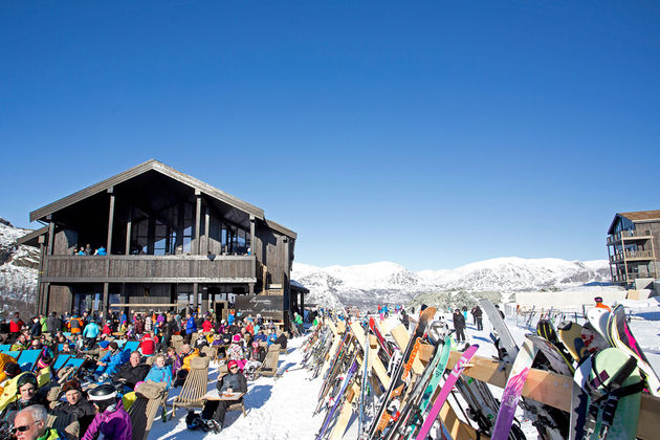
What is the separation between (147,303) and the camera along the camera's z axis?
2170 cm

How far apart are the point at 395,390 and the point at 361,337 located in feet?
5.19

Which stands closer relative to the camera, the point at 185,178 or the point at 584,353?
the point at 584,353

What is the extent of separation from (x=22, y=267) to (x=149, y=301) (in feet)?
96.2

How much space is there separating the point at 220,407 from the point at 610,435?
6753 millimetres

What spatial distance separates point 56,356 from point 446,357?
10659mm

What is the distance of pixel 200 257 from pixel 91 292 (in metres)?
7.65

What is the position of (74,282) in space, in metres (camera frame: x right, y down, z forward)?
(-12.47, 3.05, 20.58)

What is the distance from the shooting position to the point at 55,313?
55.8 feet

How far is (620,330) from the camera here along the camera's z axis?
1932 millimetres

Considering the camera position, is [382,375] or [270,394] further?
[270,394]

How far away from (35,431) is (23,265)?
48534mm

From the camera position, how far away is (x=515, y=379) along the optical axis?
2.22m

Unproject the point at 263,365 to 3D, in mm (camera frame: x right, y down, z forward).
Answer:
(-1927, 4204, 12195)

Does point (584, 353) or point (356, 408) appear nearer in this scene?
point (584, 353)

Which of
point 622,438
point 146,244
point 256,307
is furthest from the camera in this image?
point 146,244

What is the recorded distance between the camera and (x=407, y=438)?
325 centimetres

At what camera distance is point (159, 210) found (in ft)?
79.6

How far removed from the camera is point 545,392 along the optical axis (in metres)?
2.10

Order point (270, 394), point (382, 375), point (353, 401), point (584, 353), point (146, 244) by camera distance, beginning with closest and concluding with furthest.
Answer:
point (584, 353)
point (382, 375)
point (353, 401)
point (270, 394)
point (146, 244)

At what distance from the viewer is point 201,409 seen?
8.02 m

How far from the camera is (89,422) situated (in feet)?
15.8

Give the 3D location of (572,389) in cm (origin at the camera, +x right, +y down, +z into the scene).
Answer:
(110, 77, 192)
